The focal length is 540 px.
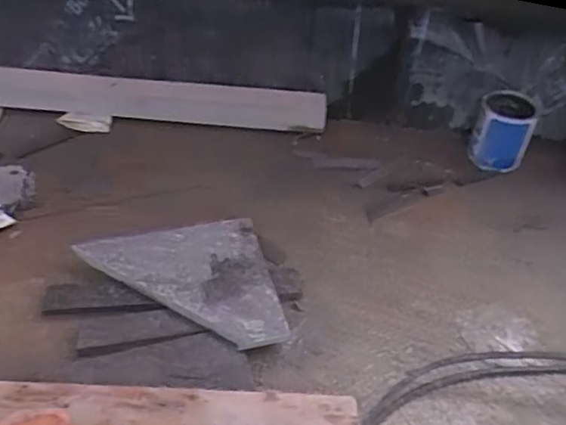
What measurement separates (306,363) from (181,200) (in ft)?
1.371

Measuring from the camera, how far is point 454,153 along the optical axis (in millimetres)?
1140

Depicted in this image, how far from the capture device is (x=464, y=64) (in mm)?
1049

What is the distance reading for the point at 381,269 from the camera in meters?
0.856

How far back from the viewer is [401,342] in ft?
2.462

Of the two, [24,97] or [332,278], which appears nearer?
[332,278]

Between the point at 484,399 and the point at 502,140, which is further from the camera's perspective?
the point at 502,140

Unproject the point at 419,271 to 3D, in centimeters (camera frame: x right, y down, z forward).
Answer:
(21.4, 9.1, 84.3)

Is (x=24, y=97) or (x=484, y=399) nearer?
(x=484, y=399)

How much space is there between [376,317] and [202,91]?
1.915ft

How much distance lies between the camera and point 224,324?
28.13 inches

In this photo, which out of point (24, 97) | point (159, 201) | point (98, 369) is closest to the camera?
point (98, 369)

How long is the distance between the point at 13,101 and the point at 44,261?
469mm

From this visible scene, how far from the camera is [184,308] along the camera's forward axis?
73.5cm

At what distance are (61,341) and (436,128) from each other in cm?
82.8

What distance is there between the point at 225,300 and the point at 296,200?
0.306 metres

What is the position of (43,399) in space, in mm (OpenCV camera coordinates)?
(-277, 216, 623)

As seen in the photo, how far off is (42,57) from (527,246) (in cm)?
108.4

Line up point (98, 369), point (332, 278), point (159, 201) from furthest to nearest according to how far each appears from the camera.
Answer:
point (159, 201) → point (332, 278) → point (98, 369)

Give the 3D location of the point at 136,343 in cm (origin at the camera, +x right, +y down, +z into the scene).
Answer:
(-19.2, 17.2, 70.8)

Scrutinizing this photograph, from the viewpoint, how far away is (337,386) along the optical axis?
69.7 centimetres

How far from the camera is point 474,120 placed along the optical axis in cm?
112.0

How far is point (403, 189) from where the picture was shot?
39.28 inches
